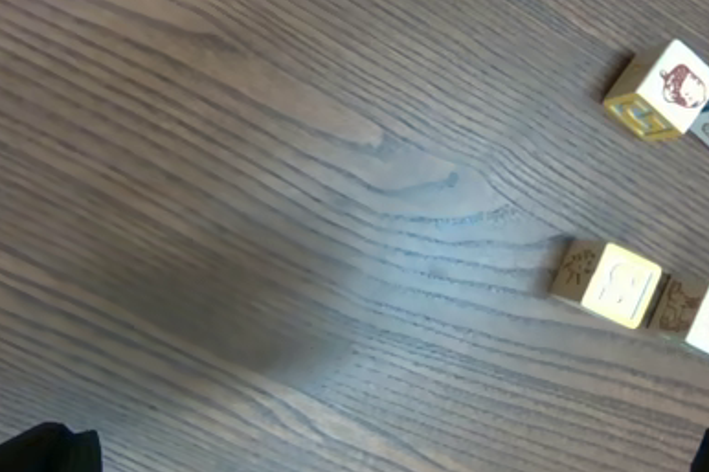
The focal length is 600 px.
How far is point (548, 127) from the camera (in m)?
0.284
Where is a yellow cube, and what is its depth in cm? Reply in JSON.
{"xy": [608, 278], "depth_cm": 26.1}
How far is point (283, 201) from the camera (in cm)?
26.5
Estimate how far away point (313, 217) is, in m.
0.268
